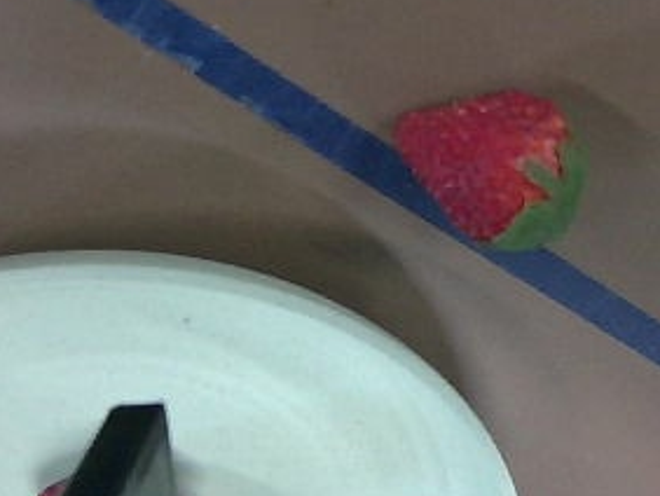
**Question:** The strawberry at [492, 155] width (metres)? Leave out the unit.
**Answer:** 0.030

